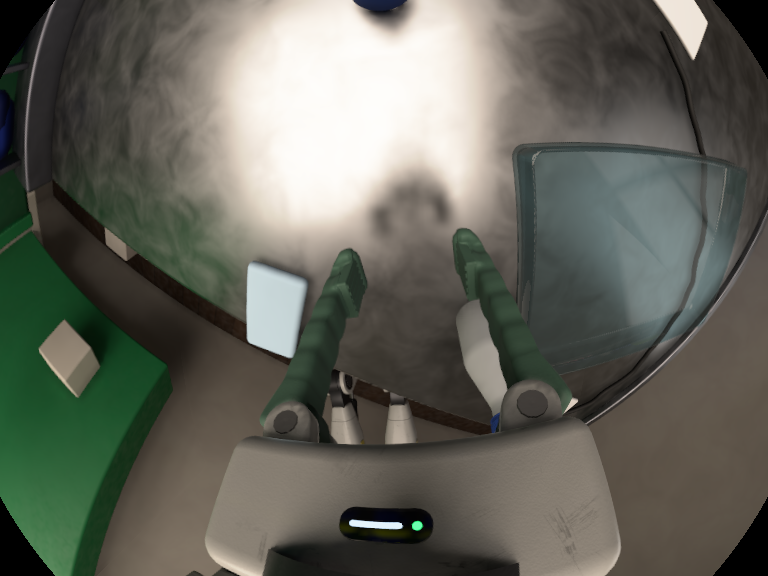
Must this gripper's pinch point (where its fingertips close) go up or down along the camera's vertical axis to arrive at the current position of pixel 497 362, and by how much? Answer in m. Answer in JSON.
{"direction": "down", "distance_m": 0.079}

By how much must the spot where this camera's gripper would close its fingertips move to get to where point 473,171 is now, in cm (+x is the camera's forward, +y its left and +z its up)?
(2.0, -5.8, 7.9)

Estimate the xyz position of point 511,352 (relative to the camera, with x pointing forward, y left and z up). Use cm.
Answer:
(8.3, -4.5, -2.3)

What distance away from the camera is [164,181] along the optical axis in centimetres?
20.7

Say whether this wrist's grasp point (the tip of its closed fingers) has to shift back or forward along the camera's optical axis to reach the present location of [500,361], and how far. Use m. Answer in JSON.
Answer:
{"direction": "back", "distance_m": 0.078}

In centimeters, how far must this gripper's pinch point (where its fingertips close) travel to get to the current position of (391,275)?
8.3

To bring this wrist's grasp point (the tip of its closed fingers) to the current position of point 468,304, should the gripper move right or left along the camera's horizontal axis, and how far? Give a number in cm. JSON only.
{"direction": "right", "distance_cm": 7.1}

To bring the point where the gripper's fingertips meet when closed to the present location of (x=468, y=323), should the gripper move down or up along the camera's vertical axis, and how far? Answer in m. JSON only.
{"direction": "down", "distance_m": 0.052}

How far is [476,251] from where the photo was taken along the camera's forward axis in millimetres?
144

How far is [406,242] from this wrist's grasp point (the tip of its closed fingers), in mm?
66

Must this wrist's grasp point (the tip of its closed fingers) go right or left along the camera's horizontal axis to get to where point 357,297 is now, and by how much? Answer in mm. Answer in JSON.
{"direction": "left", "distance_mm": 32}

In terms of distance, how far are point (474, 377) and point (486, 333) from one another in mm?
40

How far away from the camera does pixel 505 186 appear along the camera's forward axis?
19.9cm

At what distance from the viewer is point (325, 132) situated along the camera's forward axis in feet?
0.609

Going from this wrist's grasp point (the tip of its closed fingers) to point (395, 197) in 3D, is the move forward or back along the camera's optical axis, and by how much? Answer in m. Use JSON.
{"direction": "forward", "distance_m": 0.039}

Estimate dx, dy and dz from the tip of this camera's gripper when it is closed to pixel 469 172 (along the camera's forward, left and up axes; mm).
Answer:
(21, -55, 78)

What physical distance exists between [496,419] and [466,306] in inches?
4.86

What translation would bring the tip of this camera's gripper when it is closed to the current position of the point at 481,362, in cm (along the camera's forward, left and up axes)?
(3.1, -6.6, -8.1)

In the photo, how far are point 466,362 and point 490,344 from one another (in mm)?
30

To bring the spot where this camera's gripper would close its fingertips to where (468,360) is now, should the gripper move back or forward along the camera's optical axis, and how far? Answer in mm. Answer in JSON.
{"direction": "forward", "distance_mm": 46}
